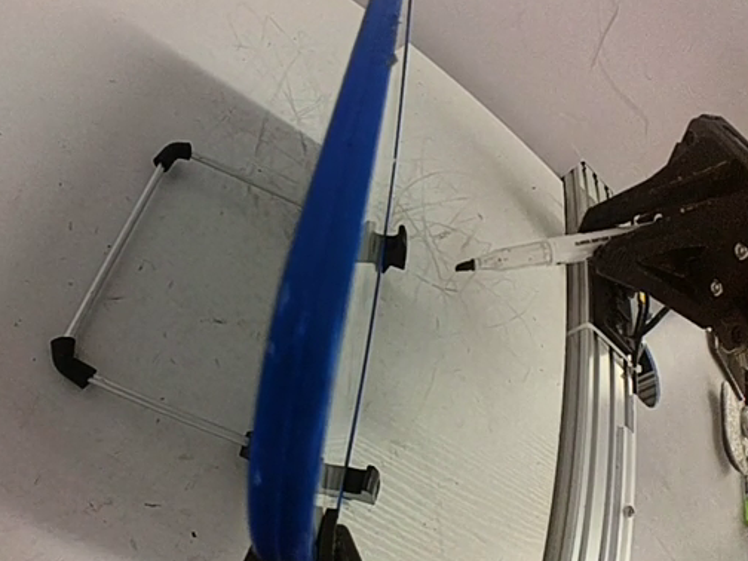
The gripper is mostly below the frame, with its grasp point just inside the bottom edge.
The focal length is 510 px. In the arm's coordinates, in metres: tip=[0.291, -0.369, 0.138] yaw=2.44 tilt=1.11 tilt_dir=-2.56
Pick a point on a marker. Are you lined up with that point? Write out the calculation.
Marker: at (535, 251)
Spot straight below the gripper: (158, 557)
Gap right in the picture ≈ 0.083 m
Gap up in the picture ≈ 0.094 m
Picture right, in the arm's axes = (cos(yaw), sin(yaw)) = (cos(2.44), sin(2.44)) = (-0.764, 0.645)
Picture up, in the arm's axes = (-sin(yaw), cos(yaw)) = (-0.645, -0.764)
Move = gap right × picture right + gap up × picture up = 0.083 × (-0.764, 0.645) + 0.094 × (-0.645, -0.764) = (-0.124, -0.018) m
Goal = tip + move = (0.291, -0.369) + (-0.124, -0.018) = (0.167, -0.387) m
Length of the move = √((-0.124)² + (-0.018)²) = 0.125 m
Lined up (within 0.02 m)? 0.125 ≥ 0.02, so no
